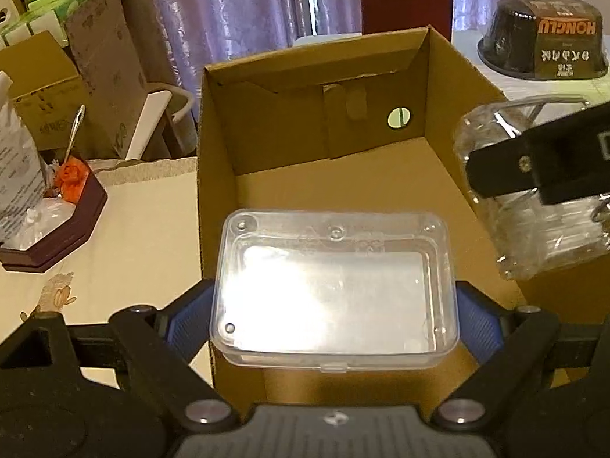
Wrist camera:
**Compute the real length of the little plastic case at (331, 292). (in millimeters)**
About 76 mm.

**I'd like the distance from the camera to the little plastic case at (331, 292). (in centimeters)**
About 13.5 cm.

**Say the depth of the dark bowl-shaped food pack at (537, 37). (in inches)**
About 20.0 in.

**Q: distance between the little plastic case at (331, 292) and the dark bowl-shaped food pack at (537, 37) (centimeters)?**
About 51.4 cm.

